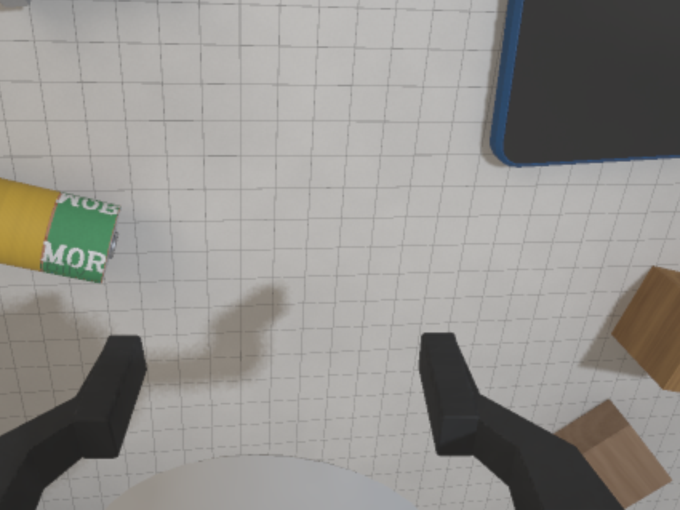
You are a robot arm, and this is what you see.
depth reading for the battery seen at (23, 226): 179 mm
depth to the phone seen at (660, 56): 207 mm
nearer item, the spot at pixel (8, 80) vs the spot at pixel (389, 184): the spot at pixel (8, 80)
